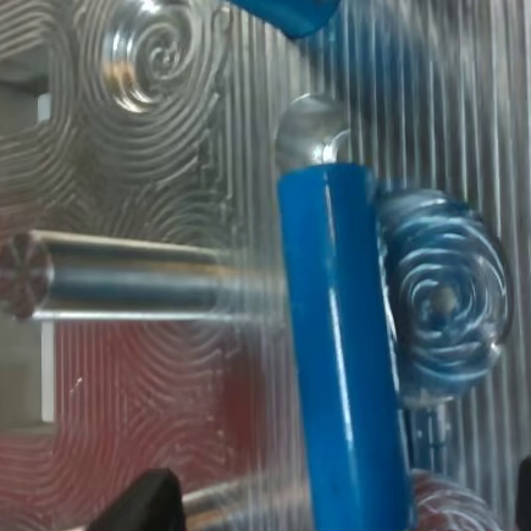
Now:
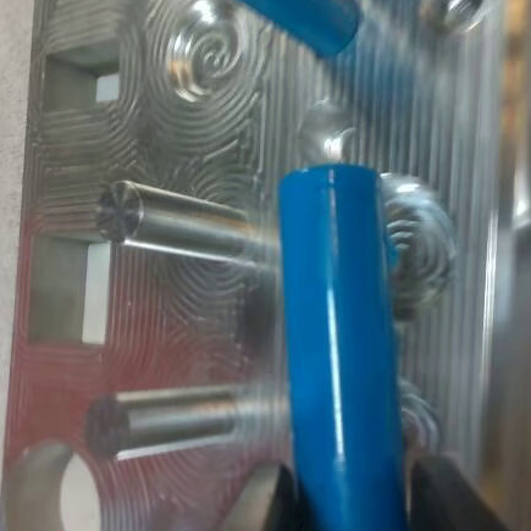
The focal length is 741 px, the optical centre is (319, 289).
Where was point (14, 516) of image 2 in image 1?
out of view
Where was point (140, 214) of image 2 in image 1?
[50, 274]
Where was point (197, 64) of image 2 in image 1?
[142, 65]
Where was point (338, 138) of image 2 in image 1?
[331, 145]
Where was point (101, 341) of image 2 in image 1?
[53, 428]
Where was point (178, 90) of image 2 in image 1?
[121, 101]
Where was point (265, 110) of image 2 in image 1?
[229, 116]
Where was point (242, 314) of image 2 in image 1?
[220, 390]
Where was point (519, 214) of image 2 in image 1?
out of view
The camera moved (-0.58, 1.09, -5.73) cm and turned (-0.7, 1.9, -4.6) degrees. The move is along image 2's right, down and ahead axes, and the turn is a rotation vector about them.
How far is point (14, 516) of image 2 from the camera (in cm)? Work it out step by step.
In image 1: out of view, so can't triangulate
Estimated depth ~ 27.3 cm
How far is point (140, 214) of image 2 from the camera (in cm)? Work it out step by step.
In image 1: (50, 274)
Lens distortion: small
Corrected for the turn = (50, 274) rotated by (0.7, -1.9, 4.6) degrees = (24, 242)
Parallax in x = 24 - 140 = -116 px
Pixels from centre = 24 - 319 = -295 px
Depth = (focal length * move right - pixels from centre * move ahead) / parallax = (741 * (-0.58) - (-295) * (-5.73)) / (-116) = (-429.78 - 1690.35) / (-116) = -2120.13 / (-116) = 18.3 cm
